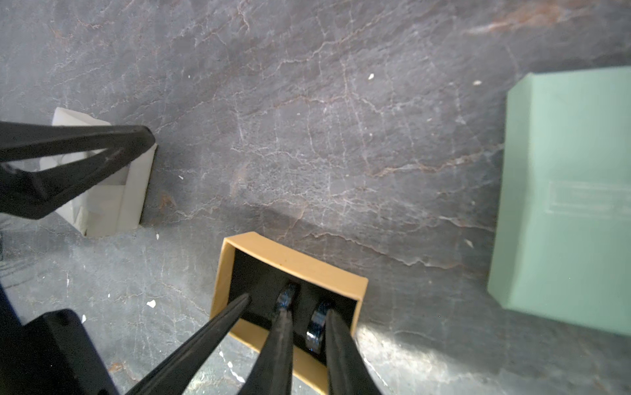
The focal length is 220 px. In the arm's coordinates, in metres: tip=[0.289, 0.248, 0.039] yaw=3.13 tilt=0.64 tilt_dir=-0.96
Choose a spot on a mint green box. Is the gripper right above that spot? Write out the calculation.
Mint green box: at (559, 276)
Spot straight below the gripper: (318, 313)
Offset right in the picture ~ 0.086 m
Offset up in the picture ~ 0.025 m
Picture right, in the arm's axes = (cos(yaw), sin(yaw)) = (cos(3.13), sin(3.13)) = (-1.000, 0.012)
Picture up, in the arm's axes = (-sin(yaw), cos(yaw)) = (-0.012, -1.000)
Move = offset right * picture right + offset up * picture up = 0.086 * (-1.000, 0.012) + 0.025 * (-0.012, -1.000) = (-0.086, -0.024) m
New position = tip + move = (0.289, 0.248) + (-0.086, -0.024) = (0.203, 0.224) m
Distance to move = sqrt((-0.086)**2 + (-0.024)**2) = 0.089 m
Lined up (within 0.02 m)? 0.089 >= 0.02, so no
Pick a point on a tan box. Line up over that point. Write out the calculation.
Tan box: at (347, 284)
Spot straight below the gripper: (318, 313)
Offset right in the picture ~ 0.013 m
Offset up in the picture ~ 0.013 m
Picture right, in the arm's axes = (cos(yaw), sin(yaw)) = (cos(3.13), sin(3.13)) = (-1.000, 0.012)
Picture up, in the arm's axes = (-sin(yaw), cos(yaw)) = (-0.012, -1.000)
Move = offset right * picture right + offset up * picture up = 0.013 * (-1.000, 0.012) + 0.013 * (-0.012, -1.000) = (-0.013, -0.013) m
New position = tip + move = (0.289, 0.248) + (-0.013, -0.013) = (0.276, 0.235) m
Distance to move = sqrt((-0.013)**2 + (-0.013)**2) = 0.018 m
Lined up already (within 0.02 m)? 0.018 < 0.02, so yes
